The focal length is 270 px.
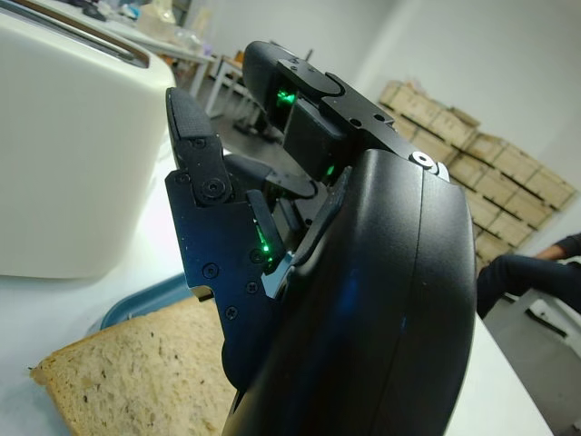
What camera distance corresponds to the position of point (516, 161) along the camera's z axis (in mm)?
2108

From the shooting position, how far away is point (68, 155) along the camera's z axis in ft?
0.51

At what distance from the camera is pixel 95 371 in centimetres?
14.8

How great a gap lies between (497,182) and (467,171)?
0.775 ft

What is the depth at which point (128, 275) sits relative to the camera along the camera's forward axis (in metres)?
0.24

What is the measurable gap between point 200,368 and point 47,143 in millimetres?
163

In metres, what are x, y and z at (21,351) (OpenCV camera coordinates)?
(-0.156, 0.081, 0.158)

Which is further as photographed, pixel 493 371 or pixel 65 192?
pixel 493 371

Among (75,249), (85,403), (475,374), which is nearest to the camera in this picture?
(85,403)

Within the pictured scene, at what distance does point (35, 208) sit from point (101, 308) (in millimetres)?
86

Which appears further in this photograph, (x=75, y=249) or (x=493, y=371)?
(x=493, y=371)

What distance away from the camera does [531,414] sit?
1.287ft

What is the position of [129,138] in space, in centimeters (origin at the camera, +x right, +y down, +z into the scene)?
(-9.3, -4.6, 16.6)

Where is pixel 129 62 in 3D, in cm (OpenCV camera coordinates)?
(-9.1, -9.1, 16.2)

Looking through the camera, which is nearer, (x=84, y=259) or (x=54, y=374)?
(x=54, y=374)

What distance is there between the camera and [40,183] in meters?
0.16

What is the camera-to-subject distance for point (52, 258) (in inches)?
7.26

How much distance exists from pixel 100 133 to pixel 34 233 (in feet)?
0.26

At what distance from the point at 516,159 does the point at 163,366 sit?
108.58 inches

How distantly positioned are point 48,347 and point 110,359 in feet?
0.16

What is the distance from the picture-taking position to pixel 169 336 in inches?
7.31

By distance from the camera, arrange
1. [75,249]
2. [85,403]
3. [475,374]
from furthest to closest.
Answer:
[475,374] > [75,249] > [85,403]

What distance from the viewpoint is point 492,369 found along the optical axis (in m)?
0.44
